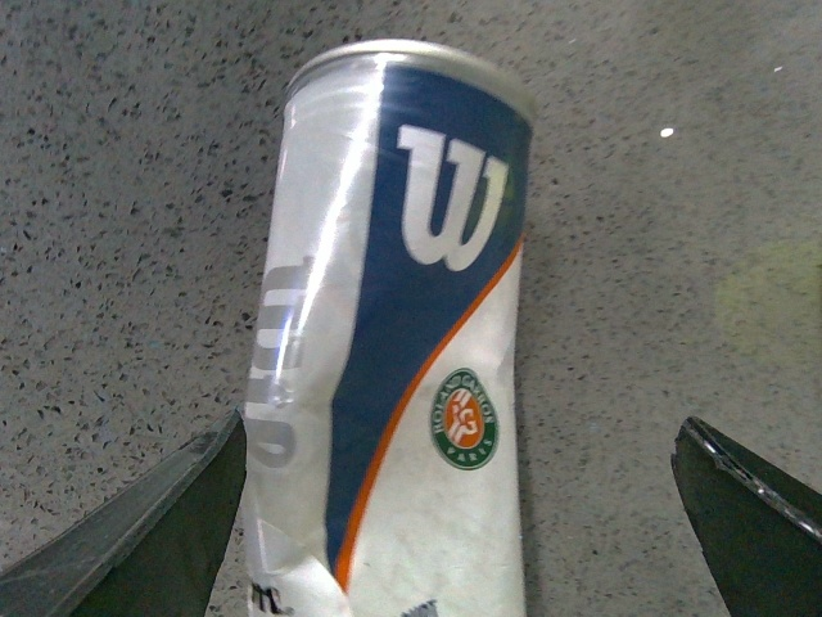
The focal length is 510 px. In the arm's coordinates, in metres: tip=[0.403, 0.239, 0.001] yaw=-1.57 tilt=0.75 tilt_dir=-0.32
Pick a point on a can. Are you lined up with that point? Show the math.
Can: at (380, 498)
Going straight down, the gripper lands at: (420, 425)
Gap right in the image ≈ -0.008 m
Gap up in the image ≈ -0.016 m
Image right, in the arm's axes = (cos(yaw), sin(yaw)) = (cos(-1.57), sin(-1.57)) = (0.001, -1.000)
Image up, in the arm's axes = (-sin(yaw), cos(yaw)) = (1.000, 0.001)
Move = gap right × image right + gap up × image up = -0.008 × (0.001, -1.000) + (-0.016) × (1.000, 0.001) = (-0.016, 0.008) m
New position = tip + move = (0.403, 0.239) + (-0.016, 0.008) = (0.387, 0.247) m
Distance to move = √((-0.016)² + 0.008²) = 0.018 m
Lined up (within 0.02 m)? 0.018 < 0.02, so yes
